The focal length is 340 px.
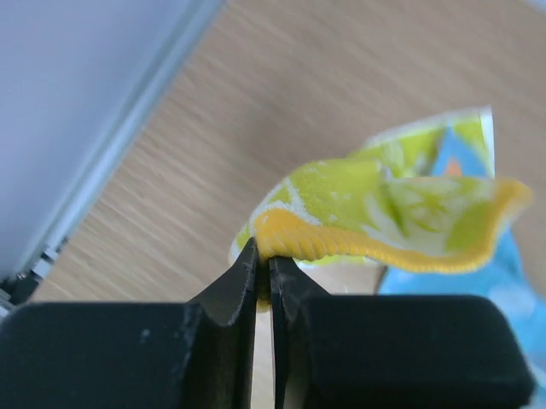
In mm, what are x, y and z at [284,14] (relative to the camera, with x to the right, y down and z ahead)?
(14, -247, 426)

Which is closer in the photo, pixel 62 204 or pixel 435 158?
pixel 435 158

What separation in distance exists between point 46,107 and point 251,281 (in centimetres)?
36.7

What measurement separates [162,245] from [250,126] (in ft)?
0.623

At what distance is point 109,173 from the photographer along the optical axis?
435mm

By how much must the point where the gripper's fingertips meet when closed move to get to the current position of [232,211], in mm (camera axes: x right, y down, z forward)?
(-49, -11, 278)

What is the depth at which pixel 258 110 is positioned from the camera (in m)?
0.426

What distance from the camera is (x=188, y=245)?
0.429m

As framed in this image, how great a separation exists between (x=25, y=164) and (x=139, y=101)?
152mm

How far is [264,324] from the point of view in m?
0.425

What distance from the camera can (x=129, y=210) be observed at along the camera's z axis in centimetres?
43.2

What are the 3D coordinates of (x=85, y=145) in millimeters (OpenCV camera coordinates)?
(-248, -81, 438)

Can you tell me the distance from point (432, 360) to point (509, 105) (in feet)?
1.630

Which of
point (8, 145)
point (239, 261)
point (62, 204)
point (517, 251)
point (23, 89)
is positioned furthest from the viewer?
point (62, 204)

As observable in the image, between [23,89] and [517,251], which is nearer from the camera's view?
[23,89]

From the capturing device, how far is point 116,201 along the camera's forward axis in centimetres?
43.3

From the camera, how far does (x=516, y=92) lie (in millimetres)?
415

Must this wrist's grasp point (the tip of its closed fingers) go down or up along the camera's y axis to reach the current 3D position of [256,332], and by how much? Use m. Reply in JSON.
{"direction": "down", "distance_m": 0.143}

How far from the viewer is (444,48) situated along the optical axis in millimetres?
419

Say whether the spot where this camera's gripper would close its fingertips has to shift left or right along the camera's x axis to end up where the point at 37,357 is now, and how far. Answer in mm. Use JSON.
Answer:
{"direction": "left", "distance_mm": 18}

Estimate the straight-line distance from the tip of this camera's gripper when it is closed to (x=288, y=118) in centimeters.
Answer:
30.5

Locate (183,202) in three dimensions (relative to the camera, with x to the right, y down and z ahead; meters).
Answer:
(-0.115, -0.005, 0.429)

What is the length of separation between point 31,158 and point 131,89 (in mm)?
148

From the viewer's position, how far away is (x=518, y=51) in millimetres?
415

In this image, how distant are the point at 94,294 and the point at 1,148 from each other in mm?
204

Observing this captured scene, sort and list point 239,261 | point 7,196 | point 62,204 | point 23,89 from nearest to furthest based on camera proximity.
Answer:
point 239,261
point 23,89
point 7,196
point 62,204
